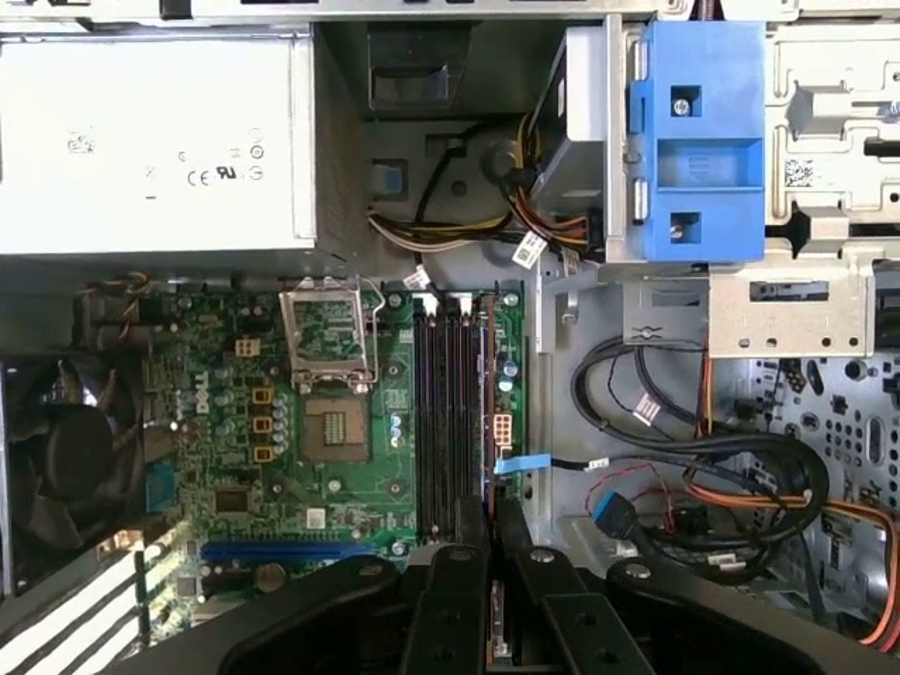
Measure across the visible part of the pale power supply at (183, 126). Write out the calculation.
True span ≈ 7.7 cm
Endpoints: (183, 40), (183, 251)
Span in pixels = 251 − 40 = 211 px
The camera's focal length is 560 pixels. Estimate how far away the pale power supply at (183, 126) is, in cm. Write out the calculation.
Distance from the camera = focal length × true span / span in pixels = 560 × 7.7 / 211 = 20.4 cm
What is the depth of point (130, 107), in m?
0.202
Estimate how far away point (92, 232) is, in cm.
20.4
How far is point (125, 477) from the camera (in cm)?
29.0
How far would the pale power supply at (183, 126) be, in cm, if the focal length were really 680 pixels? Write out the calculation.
Distance from the camera = focal length × true span / span in pixels = 680 × 7.7 / 211 = 24.8 cm
